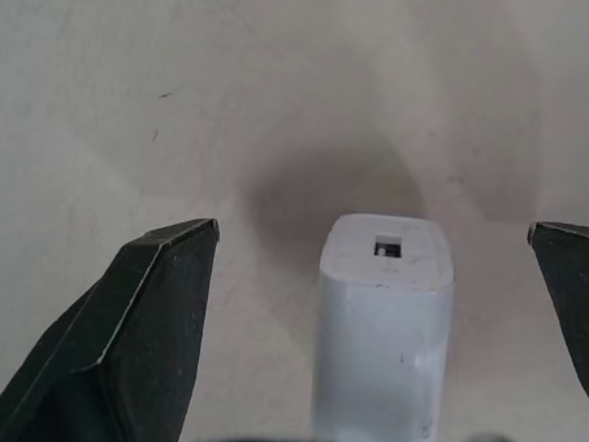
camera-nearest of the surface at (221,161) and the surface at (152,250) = the surface at (152,250)
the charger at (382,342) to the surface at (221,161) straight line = 5.4 cm
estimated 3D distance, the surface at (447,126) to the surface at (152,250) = 6.4 cm
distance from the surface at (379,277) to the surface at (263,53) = 5.3 cm
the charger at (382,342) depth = 8.6 cm
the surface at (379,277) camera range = 8.7 cm
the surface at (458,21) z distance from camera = 9.8 cm
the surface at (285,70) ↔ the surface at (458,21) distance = 3.7 cm
